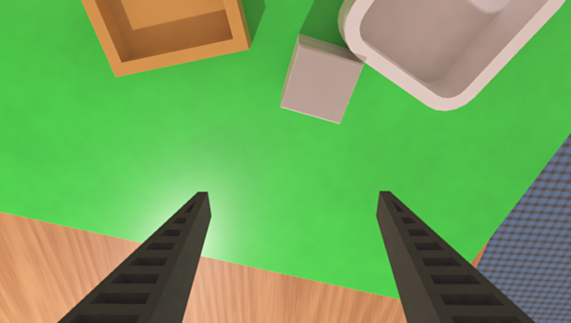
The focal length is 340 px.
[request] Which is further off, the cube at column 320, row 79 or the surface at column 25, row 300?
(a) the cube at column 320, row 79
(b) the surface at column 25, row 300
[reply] (b) the surface at column 25, row 300
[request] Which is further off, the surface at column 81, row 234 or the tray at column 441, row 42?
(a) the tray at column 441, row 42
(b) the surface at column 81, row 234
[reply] (b) the surface at column 81, row 234
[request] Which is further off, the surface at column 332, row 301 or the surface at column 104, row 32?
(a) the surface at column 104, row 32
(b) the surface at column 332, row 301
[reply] (b) the surface at column 332, row 301
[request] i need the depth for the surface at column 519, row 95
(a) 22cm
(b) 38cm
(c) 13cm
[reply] (a) 22cm
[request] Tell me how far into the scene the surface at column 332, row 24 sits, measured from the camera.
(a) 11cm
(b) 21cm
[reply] (b) 21cm
